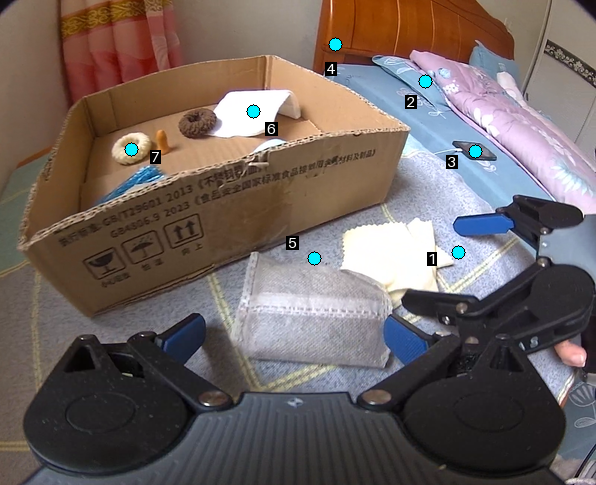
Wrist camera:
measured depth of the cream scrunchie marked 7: 217 millimeters.
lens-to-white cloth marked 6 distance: 255 millimeters.
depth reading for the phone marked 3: 620 millimeters.
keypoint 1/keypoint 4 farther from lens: Keypoint 4.
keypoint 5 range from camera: 196 millimeters.
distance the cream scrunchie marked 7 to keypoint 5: 197 millimeters.
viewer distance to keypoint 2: 830 millimeters.
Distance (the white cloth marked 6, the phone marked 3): 667 millimeters.
